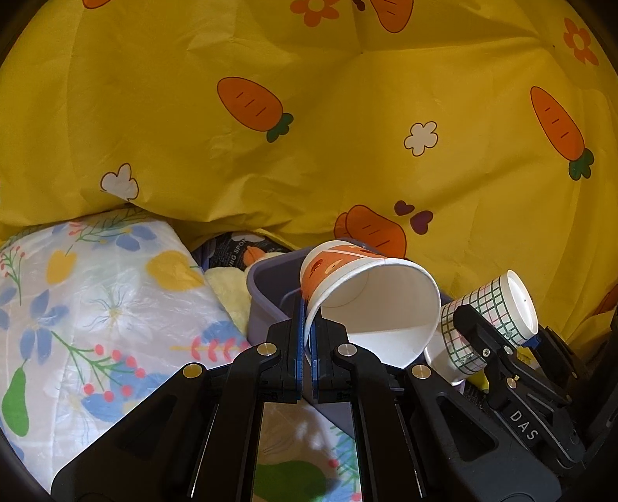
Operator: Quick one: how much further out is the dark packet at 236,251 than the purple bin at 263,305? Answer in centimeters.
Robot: 29.4cm.
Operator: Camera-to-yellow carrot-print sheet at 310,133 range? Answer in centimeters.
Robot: 43.9cm.
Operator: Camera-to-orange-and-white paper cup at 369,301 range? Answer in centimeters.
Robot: 15.6cm.
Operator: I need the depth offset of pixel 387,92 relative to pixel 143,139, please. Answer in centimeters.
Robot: 11.1cm.
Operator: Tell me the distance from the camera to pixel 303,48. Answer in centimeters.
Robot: 30.1cm.
